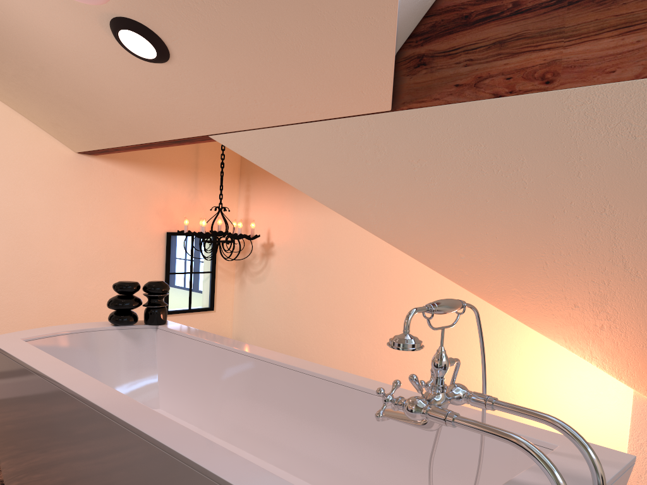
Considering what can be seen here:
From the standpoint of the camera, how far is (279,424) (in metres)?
2.04

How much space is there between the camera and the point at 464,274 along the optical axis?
2218 millimetres

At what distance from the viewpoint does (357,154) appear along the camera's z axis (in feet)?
7.00

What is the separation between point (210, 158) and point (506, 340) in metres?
2.67

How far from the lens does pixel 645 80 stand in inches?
54.2

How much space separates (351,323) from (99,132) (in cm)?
197

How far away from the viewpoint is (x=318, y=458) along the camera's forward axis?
1899 millimetres

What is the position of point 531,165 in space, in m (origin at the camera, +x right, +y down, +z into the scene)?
(0.64, -0.30, 1.72)

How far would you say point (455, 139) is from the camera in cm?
182

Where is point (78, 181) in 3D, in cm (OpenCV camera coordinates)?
(-163, -55, 372)

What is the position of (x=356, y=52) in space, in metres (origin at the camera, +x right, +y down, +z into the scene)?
(0.10, -0.65, 1.72)

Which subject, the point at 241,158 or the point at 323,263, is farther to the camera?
the point at 241,158

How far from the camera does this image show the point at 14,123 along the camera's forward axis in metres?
3.42

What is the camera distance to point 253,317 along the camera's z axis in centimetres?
457

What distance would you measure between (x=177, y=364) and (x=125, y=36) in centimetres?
136

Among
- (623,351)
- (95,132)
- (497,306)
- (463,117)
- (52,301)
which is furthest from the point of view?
(52,301)

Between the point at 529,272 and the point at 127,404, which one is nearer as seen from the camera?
the point at 127,404

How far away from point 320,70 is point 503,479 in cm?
136

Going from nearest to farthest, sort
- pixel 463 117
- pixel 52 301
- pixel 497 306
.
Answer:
pixel 463 117 < pixel 497 306 < pixel 52 301

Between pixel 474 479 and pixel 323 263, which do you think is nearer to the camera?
pixel 474 479

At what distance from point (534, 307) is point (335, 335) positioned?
1996 millimetres

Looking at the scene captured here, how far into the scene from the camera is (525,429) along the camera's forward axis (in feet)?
4.80

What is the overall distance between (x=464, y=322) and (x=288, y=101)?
1.74m
